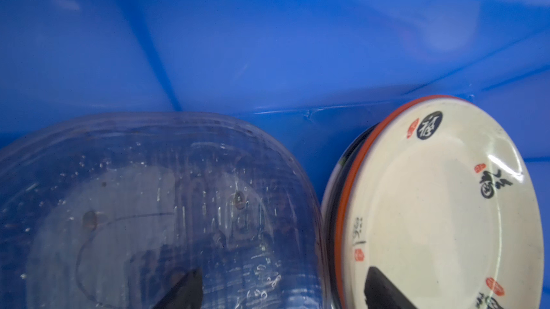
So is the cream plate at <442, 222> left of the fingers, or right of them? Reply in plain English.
Relative to the end effector, the cream plate at <442, 222> falls on the right.

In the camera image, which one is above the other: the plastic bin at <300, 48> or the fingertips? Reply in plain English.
In the camera image, the plastic bin at <300, 48> is above the fingertips.

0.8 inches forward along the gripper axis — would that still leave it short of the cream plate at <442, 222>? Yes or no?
yes

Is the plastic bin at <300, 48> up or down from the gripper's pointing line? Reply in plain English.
In the gripper's own frame, the vertical direction toward the plastic bin at <300, 48> is up.

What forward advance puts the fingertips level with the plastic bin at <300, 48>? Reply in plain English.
The plastic bin at <300, 48> lies ahead of the gripper tips, along the gripper axis, by 1.5 centimetres.

